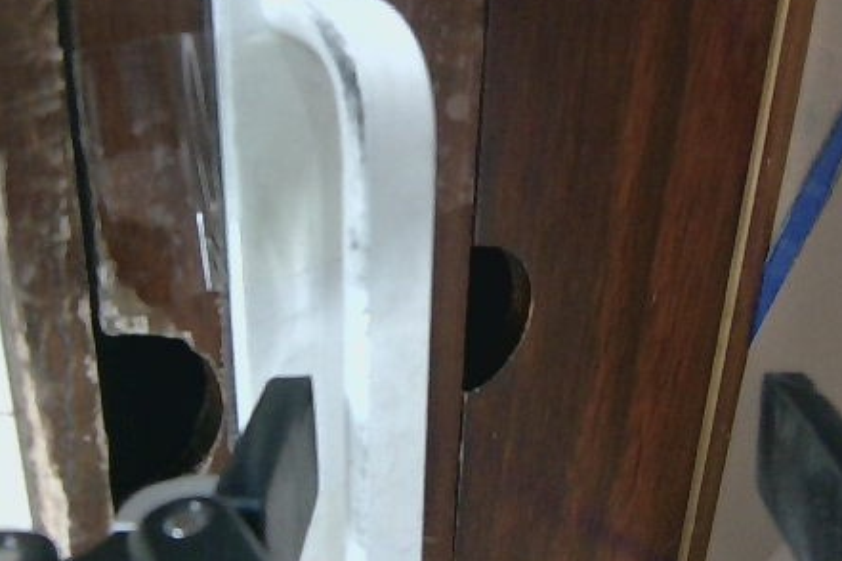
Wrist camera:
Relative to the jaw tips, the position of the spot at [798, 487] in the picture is lower.
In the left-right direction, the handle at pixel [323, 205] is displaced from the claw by 38mm to the left.
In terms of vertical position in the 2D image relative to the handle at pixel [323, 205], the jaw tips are further down.
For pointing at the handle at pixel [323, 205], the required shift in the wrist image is up.
